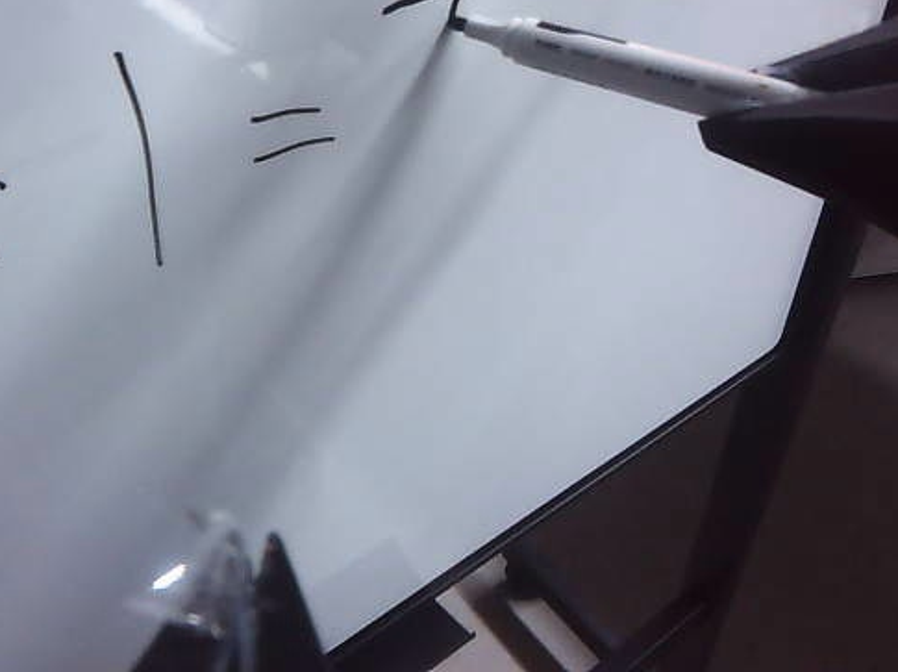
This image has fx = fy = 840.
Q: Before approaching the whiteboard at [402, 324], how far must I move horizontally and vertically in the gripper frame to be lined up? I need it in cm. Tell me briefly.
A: Shift 3.7 centimetres to the right and 12.5 centimetres down.
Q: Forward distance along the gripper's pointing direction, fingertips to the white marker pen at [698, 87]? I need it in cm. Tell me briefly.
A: About 16.7 centimetres, forward only.
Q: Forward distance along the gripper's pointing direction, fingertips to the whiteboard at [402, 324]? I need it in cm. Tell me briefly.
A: About 22.2 centimetres, forward only.
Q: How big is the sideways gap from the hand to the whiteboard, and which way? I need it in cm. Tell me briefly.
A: It's 3.7 centimetres to the right.
